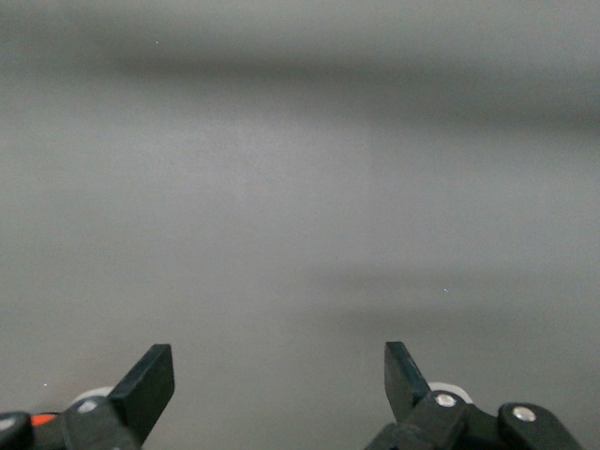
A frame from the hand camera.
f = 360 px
> What's the depth of the surface at (228, 202) in this frame? Reply in plain English.
The picture puts the surface at (228, 202) at a depth of 60.4 centimetres.
> How far is it from the surface at (29, 335) over to the surface at (38, 182)? Reply in plain English.
Taking depth into account, the surface at (29, 335) and the surface at (38, 182) are 27.0 centimetres apart.
> Camera-to-surface at (389, 119) range? Reply in plain English.
In this image, the depth of the surface at (389, 119) is roughly 58.4 centimetres.
> What's the depth of the surface at (29, 335) in this frame? Reply in plain English.
The distance between the camera and the surface at (29, 335) comes out to 63.5 centimetres.
> Guess how far the surface at (38, 182) is from the lens. Reply in plain English.
The camera is separated from the surface at (38, 182) by 60.8 centimetres.
> The surface at (563, 212) — depth? Reply in plain English.
In this image, the depth of the surface at (563, 212) is roughly 59.1 centimetres.
> Taking depth into account, what's the distance between the surface at (389, 119) and the surface at (228, 202)? Reply in plain English.
The estimated distance from the surface at (228, 202) to the surface at (389, 119) is 29.6 centimetres.
